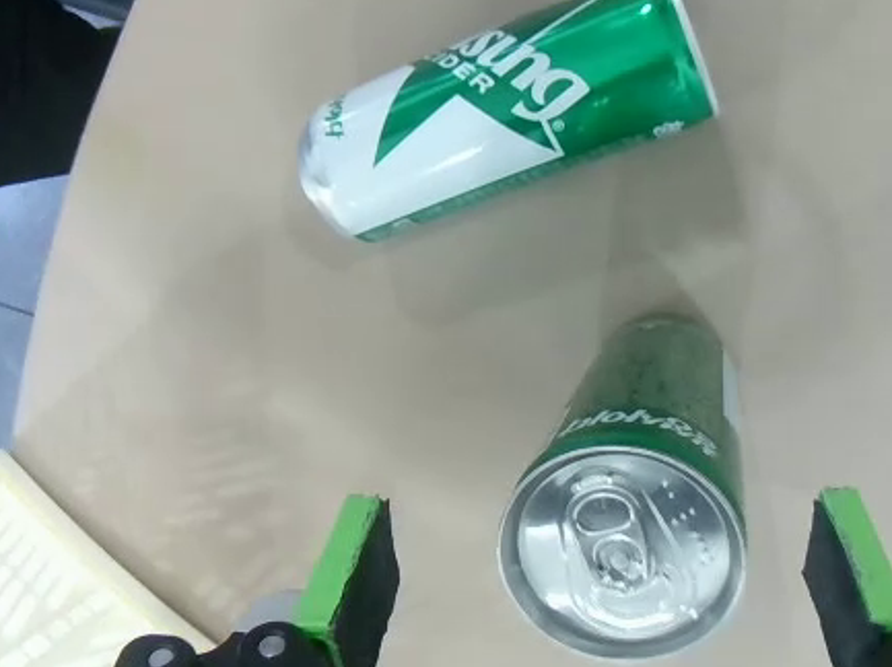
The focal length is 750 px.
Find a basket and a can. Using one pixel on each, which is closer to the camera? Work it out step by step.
Basket: at (15, 614), depth ≈ 29.0 cm
Can: at (600, 73), depth ≈ 20.8 cm
Comparison: 20.8 < 29.0
Closer: can
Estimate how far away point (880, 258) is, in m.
0.246
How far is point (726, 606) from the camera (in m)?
0.142
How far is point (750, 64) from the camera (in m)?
0.245
